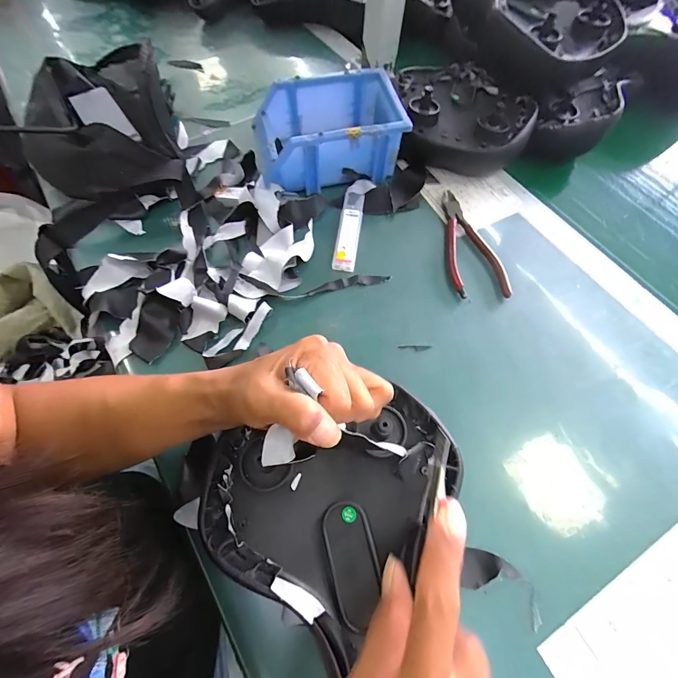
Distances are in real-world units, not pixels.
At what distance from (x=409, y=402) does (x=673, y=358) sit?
12.07 inches

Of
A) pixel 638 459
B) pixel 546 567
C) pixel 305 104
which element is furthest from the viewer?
pixel 305 104

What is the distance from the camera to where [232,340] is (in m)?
0.347

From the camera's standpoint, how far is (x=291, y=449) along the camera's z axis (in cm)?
19.5

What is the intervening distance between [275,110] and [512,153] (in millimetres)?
317

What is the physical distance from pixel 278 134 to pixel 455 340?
381 mm

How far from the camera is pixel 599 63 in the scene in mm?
450

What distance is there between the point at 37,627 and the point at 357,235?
38.5 centimetres

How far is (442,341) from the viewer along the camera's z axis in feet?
1.176

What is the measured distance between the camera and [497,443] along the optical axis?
1.053 ft

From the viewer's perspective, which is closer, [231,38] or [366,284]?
[366,284]

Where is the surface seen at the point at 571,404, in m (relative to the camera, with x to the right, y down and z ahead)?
(0.230, 0.064, 0.334)

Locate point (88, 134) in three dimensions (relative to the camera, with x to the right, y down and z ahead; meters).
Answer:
(-0.291, -0.238, 0.392)

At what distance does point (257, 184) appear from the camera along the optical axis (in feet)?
1.406

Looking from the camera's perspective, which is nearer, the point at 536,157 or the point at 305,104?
the point at 305,104

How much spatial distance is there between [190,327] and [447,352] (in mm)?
269

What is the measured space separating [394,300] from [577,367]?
200 millimetres

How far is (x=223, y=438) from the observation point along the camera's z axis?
0.268m

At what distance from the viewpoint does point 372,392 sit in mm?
218

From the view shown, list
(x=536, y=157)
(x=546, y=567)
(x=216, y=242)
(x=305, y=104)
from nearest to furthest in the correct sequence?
(x=546, y=567), (x=216, y=242), (x=305, y=104), (x=536, y=157)

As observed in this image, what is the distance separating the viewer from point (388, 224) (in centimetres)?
42.2

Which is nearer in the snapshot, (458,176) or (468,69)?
(458,176)

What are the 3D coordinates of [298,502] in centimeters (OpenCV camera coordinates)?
(-2.9, 12.0, 24.9)
